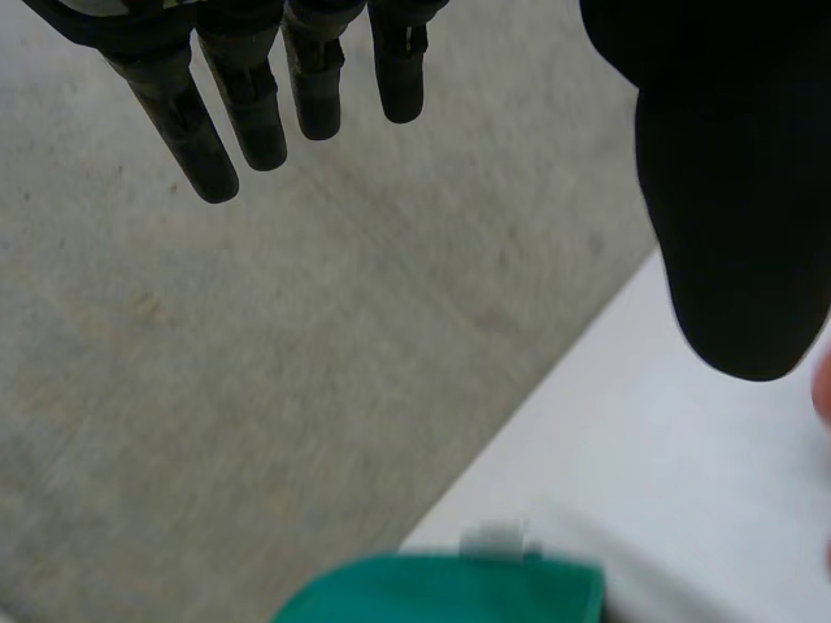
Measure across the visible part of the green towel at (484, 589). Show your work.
True span ~ 19.5 cm
Edges: (303, 589), (603, 589)
Span in pixels = 603 - 303 = 300 px
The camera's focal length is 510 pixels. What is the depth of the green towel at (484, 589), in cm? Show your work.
Depth = focal length * true span / span in pixels = 510 * 19.5 / 300 = 33.1 cm
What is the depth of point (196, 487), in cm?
57.8
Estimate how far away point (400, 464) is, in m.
0.63
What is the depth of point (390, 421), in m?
0.63
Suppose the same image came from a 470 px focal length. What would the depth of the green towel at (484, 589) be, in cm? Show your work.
Depth = focal length * true span / span in pixels = 470 * 19.5 / 300 = 30.6 cm
